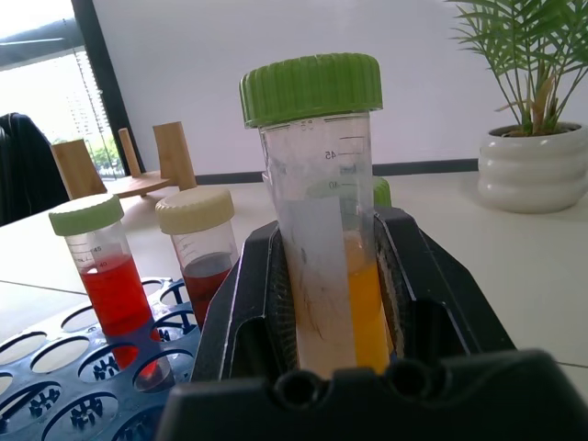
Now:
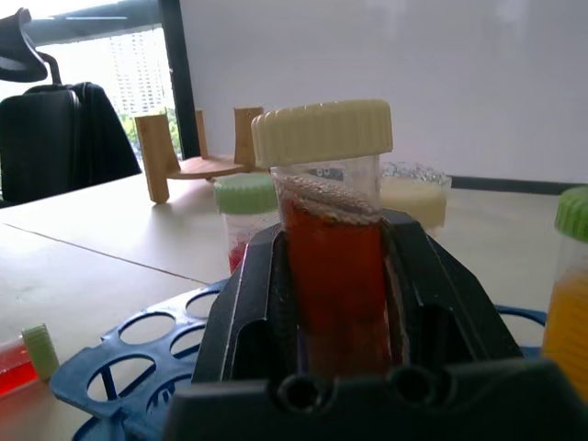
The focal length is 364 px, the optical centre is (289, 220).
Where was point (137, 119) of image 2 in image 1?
[53, 145]
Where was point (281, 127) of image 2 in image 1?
moved
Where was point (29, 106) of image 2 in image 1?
out of view
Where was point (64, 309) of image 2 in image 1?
out of view
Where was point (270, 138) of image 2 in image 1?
moved
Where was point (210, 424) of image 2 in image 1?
on the gripper
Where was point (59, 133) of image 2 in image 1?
out of view
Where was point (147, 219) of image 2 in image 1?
hidden
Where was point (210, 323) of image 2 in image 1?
on the gripper
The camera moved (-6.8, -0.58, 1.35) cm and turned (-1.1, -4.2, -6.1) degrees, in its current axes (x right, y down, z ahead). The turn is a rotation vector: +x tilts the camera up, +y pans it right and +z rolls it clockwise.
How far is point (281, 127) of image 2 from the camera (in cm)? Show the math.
In image 1: it moved, so can't triangulate
Depth by eye ≈ 7.4 cm
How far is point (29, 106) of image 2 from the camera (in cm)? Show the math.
In image 1: out of view, so can't triangulate
Depth by eye ≈ 99.8 cm
